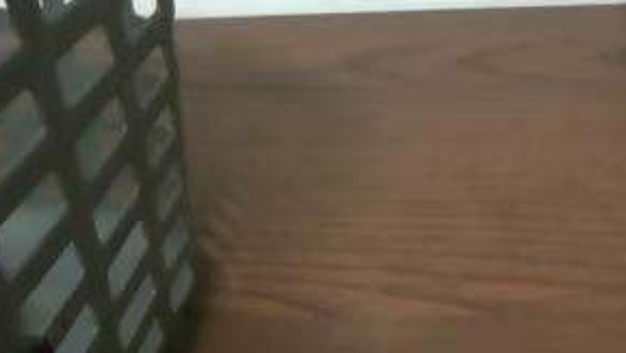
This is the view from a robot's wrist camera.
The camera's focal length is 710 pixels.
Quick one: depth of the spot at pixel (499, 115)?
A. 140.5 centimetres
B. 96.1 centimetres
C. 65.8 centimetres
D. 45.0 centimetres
D. 45.0 centimetres
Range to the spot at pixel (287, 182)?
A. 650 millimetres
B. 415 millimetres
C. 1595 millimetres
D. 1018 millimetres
B. 415 millimetres
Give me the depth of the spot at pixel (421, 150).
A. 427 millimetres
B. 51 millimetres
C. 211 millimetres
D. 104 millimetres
A. 427 millimetres
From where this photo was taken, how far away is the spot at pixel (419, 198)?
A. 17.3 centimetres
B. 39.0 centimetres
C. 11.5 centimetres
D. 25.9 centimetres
B. 39.0 centimetres
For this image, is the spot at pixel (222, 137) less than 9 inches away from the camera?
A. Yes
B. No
B. No
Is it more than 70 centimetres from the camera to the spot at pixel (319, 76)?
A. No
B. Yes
A. No
